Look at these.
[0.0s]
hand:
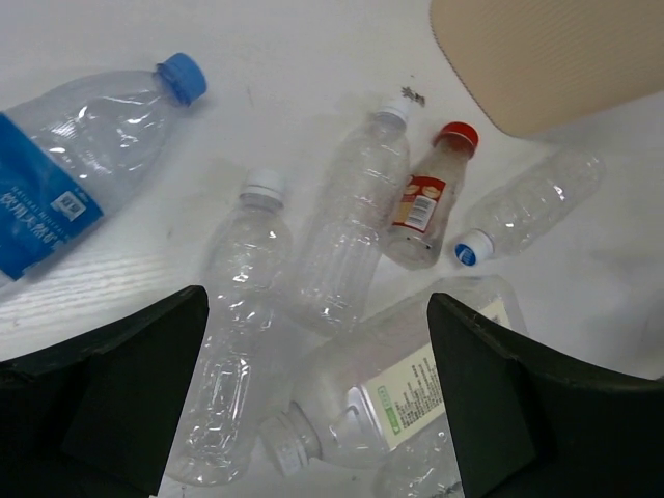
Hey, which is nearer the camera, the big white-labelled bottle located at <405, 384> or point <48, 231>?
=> Point <48, 231>
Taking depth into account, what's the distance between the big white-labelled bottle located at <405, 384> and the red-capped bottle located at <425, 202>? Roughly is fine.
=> 151mm
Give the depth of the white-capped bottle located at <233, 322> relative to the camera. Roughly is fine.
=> 312mm
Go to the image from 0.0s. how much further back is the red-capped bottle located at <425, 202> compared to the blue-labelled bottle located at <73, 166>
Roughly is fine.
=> 95mm
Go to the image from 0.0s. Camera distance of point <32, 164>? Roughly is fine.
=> 228mm
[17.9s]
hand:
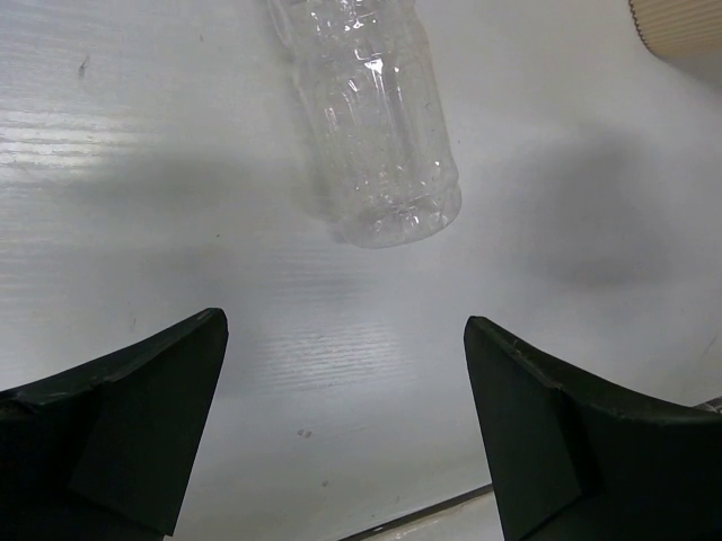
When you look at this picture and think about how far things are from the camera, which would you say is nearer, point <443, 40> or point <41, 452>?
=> Point <41, 452>
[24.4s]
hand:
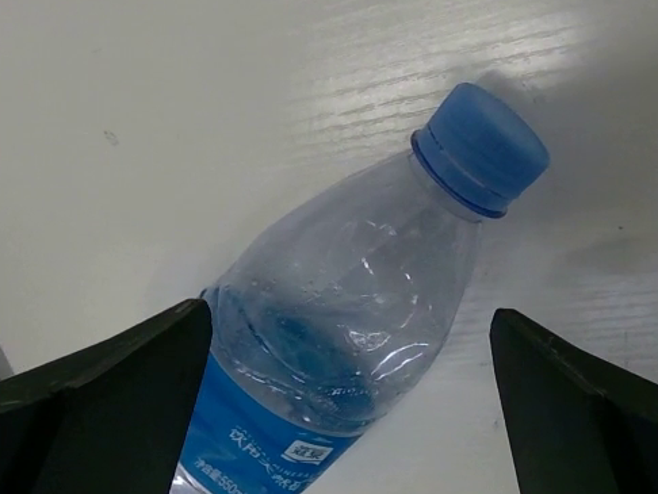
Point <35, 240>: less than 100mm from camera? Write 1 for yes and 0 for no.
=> 0
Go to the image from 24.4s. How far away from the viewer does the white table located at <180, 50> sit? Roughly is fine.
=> 203mm
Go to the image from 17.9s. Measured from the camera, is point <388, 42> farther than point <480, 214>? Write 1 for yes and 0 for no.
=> 0
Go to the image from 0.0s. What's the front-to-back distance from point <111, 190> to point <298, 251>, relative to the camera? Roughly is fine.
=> 70mm
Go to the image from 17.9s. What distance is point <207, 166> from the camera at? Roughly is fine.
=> 207mm
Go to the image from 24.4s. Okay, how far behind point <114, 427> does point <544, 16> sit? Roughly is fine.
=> 46mm
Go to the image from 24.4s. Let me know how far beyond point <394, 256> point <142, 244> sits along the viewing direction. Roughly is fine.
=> 89mm
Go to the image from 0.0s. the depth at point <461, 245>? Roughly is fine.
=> 385mm
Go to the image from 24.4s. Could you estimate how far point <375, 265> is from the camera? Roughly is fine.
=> 162mm
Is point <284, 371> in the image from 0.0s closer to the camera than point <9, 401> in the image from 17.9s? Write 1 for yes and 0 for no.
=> 0
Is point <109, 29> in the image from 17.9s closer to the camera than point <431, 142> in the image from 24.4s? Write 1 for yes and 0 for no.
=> 0
